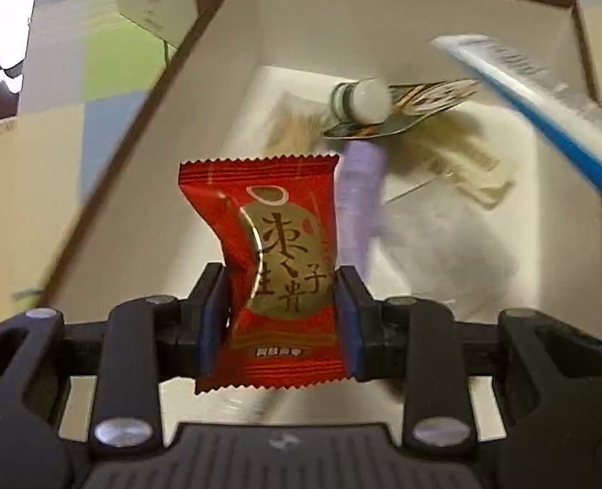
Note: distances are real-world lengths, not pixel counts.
point x=287, y=318 ↔ point x=547, y=366 distance	3.1 inches
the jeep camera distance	No jeep in view
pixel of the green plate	Not in this picture
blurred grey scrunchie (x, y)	Not in this picture
red snack packet (x, y)	x=276, y=263
white cap pixel	x=364, y=103
